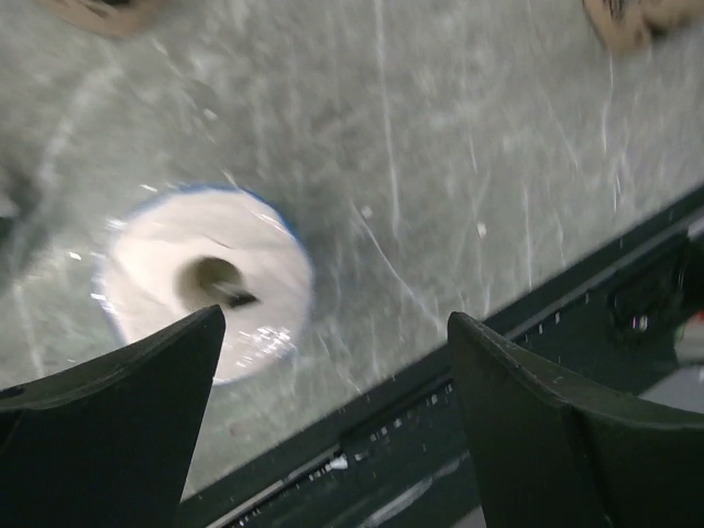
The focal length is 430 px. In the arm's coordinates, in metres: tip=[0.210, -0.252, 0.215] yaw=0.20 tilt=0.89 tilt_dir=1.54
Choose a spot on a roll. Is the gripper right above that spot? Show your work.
Roll: at (204, 246)
Spot straight below the gripper: (295, 294)
Error right in the image ≈ -0.049 m
Error up in the image ≈ 0.026 m
Image right, in the arm's axes = (cos(yaw), sin(yaw)) = (cos(0.20), sin(0.20)) = (0.980, 0.199)
Image up, in the arm's axes = (-sin(yaw), cos(yaw)) = (-0.199, 0.980)
Move = error right * image right + error up * image up = -0.049 * (0.980, 0.199) + 0.026 * (-0.199, 0.980) = (-0.053, 0.016) m
Target = tip + move = (0.210, -0.252) + (-0.053, 0.016) = (0.157, -0.236) m
Distance to move = sqrt((-0.053)^2 + 0.016^2) = 0.055 m
Lined up (within 0.02 m)? 0.055 >= 0.02, so no
